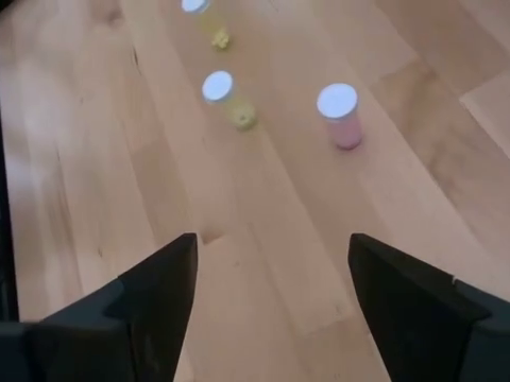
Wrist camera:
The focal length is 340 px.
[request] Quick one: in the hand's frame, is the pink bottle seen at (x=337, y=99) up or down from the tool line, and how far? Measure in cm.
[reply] 3.2 up
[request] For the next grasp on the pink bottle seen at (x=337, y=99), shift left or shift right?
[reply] right
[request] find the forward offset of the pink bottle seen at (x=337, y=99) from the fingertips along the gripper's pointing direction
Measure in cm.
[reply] 14.1
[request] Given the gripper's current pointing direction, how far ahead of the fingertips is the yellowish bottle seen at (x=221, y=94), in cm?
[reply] 18.1
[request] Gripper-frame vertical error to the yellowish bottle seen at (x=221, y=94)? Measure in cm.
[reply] 3.1 up
